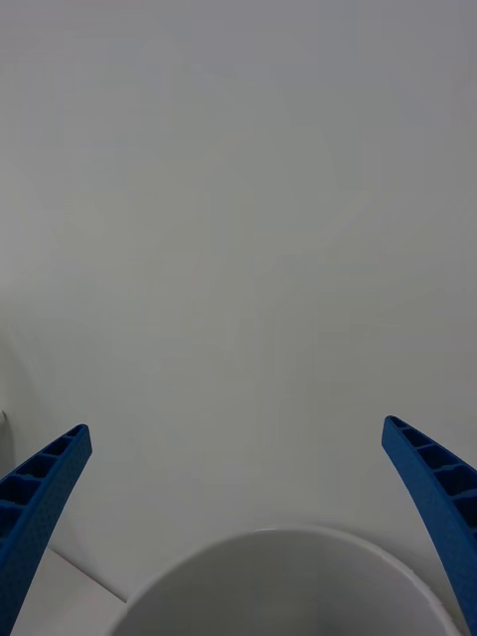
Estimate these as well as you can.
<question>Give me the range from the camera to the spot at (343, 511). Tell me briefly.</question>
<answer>It's about 27.4 centimetres away.</answer>
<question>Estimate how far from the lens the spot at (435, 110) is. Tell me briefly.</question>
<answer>Depth: 18.0 centimetres.</answer>
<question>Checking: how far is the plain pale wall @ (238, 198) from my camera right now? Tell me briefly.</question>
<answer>About 26.0 centimetres.</answer>
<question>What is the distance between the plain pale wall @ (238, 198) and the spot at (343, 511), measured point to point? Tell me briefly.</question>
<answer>About 22.9 centimetres apart.</answer>
